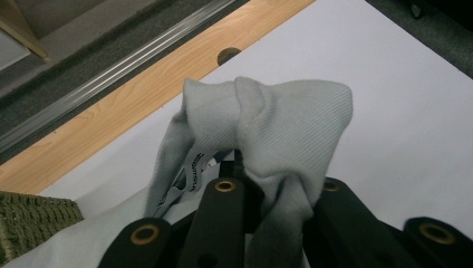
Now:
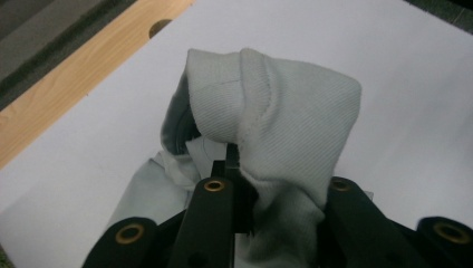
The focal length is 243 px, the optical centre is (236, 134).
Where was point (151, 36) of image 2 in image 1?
[220, 61]
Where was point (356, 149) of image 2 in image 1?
[388, 195]
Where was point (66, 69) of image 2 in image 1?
[144, 79]
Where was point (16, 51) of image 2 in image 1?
[76, 37]
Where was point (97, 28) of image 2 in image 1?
[149, 25]
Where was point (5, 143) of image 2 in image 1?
[90, 135]
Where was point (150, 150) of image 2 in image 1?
hidden
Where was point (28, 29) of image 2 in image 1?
[89, 18]
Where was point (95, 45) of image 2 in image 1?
[170, 61]
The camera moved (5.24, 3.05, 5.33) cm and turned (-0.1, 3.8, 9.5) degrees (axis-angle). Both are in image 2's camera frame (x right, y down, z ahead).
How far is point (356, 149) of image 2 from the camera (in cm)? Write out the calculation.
In image 1: (388, 195)
Lens distortion: small
With the camera's turn undone = (388, 195) rotated by (0.1, -3.8, -9.5) degrees = (374, 169)
Disparity in y = 169 - 149 = 20 px
Pixels from centre = 169 - 134 = 35 px
Depth = (focal length × move down - pixels from centre × move ahead) / disparity = (243 × 3.05 - 35 × 5.33) / 20 = (741.15 - 186.55) / 20 = 554.6 / 20 = 27.7 cm
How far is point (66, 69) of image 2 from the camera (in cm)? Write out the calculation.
In image 1: (144, 79)
Lens distortion: small
With the camera's turn undone = (144, 79) rotated by (0.1, -3.8, -9.5) degrees = (117, 95)
Disparity in x = 117 - 66 = 51 px
Pixels from centre = 117 - 236 = -119 px
Depth = (focal length × move right - pixels from centre × move ahead) / disparity = (243 × 5.24 - (-119) × 5.33) / 51 = (1273.32 - (-634.27)) / 51 = 1907.59 / 51 = 37.4 cm
